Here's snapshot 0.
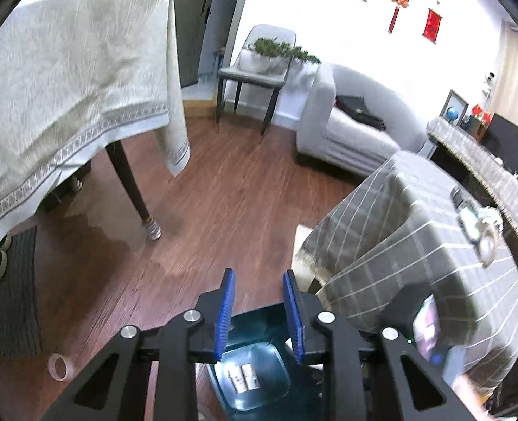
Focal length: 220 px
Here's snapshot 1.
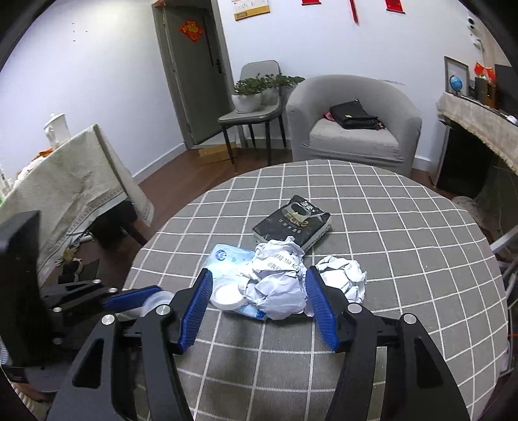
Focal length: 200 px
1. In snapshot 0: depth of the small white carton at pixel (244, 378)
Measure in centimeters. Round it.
~43 cm
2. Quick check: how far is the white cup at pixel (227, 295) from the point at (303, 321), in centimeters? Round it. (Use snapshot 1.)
~7 cm
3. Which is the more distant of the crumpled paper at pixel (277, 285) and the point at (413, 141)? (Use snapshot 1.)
The point at (413, 141)
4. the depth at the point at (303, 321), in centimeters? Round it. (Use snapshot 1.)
~15 cm
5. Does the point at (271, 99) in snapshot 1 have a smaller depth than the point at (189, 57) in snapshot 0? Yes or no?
Yes
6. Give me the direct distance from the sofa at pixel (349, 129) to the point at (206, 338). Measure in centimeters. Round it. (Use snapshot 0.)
~117 cm
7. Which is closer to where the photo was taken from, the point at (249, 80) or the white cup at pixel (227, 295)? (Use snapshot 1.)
The white cup at pixel (227, 295)
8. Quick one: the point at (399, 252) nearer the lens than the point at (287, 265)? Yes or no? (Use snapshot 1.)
No
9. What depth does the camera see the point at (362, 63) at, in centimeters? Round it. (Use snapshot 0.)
~122 cm
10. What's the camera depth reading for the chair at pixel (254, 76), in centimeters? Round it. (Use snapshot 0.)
~112 cm
